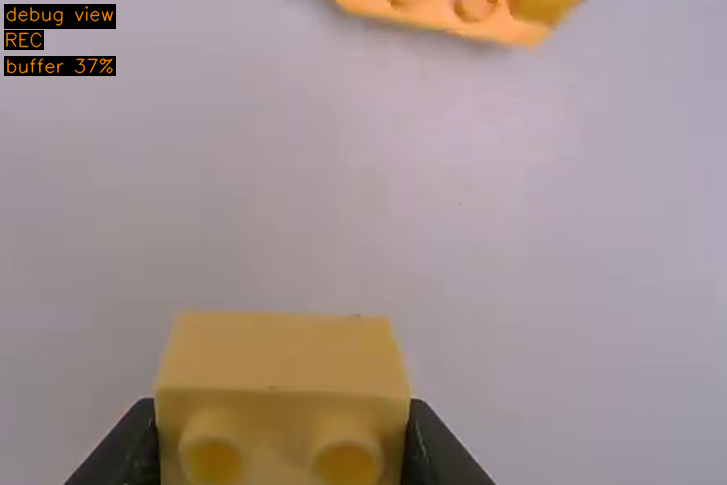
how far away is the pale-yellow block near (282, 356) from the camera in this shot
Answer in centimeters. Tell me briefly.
The pale-yellow block near (282, 356) sits about 9.1 centimetres away.
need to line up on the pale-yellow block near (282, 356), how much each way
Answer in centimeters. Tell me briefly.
The move is 0.1 centimetres to the right and 1.3 centimetres up.
